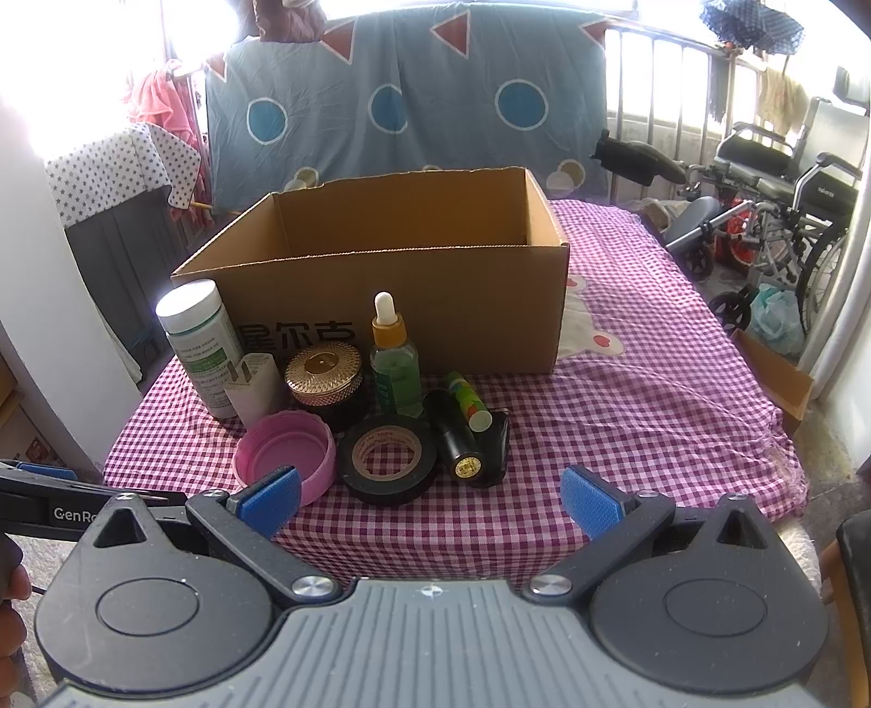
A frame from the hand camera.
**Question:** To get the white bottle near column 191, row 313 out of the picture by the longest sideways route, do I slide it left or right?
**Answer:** right

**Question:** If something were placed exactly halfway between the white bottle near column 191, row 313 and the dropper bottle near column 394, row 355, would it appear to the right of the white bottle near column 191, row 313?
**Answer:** yes

